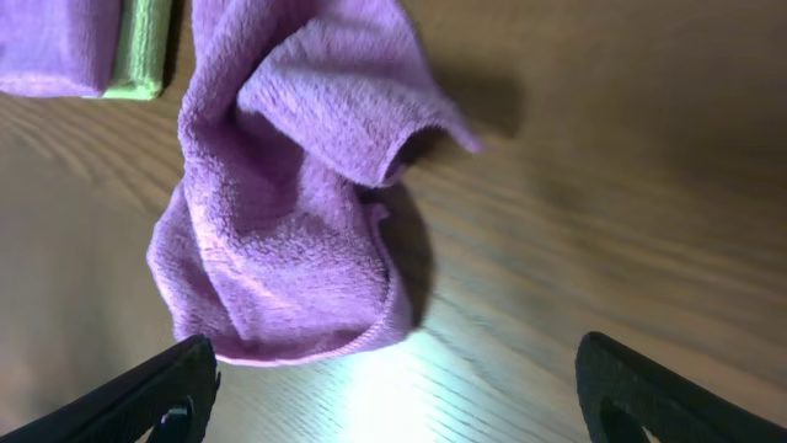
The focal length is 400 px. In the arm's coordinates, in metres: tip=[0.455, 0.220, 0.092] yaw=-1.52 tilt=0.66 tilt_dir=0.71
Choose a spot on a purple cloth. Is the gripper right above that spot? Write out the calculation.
Purple cloth: at (312, 94)
Spot straight below the gripper: (483, 310)
Offset right in the image ~ -0.057 m
Offset up in the image ~ 0.093 m
Image right, in the arm's axes = (cos(yaw), sin(yaw)) = (cos(-1.52), sin(-1.52)) = (0.051, -0.999)
Image up, in the arm's axes = (-sin(yaw), cos(yaw)) = (0.999, 0.051)
Move = offset right * image right + offset up * image up = -0.057 * (0.051, -0.999) + 0.093 * (0.999, 0.051) = (0.090, 0.062) m
New position = tip + move = (0.455, 0.220) + (0.090, 0.062) = (0.545, 0.282) m
Length of the move = sqrt(0.090**2 + 0.062**2) = 0.109 m
Lined up (within 0.02 m)? 0.109 >= 0.02, so no
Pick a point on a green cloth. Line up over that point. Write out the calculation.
Green cloth: at (138, 69)
Spot straight below the gripper: (483, 310)
Offset right in the image ~ -0.229 m
Offset up in the image ~ 0.152 m
Image right, in the arm's axes = (cos(yaw), sin(yaw)) = (cos(-1.52), sin(-1.52)) = (0.051, -0.999)
Image up, in the arm's axes = (-sin(yaw), cos(yaw)) = (0.999, 0.051)
Move = offset right * image right + offset up * image up = -0.229 * (0.051, -0.999) + 0.152 * (0.999, 0.051) = (0.140, 0.237) m
New position = tip + move = (0.455, 0.220) + (0.140, 0.237) = (0.595, 0.457) m
Length of the move = sqrt(0.140**2 + 0.237**2) = 0.275 m
Lined up before the move (within 0.02 m)? 0.275 >= 0.02, so no
